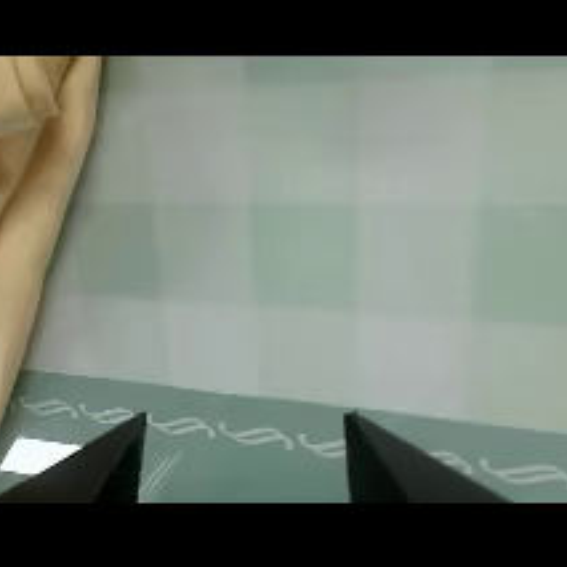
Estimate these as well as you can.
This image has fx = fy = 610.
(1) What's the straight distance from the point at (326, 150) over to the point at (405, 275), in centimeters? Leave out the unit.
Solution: 5.1
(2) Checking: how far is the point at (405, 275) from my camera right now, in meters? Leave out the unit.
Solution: 0.218
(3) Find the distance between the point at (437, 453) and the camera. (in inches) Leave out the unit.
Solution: 9.2
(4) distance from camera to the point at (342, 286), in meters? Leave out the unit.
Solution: 0.225
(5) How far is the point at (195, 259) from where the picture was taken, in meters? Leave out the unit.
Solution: 0.238
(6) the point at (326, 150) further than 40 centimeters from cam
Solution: No.
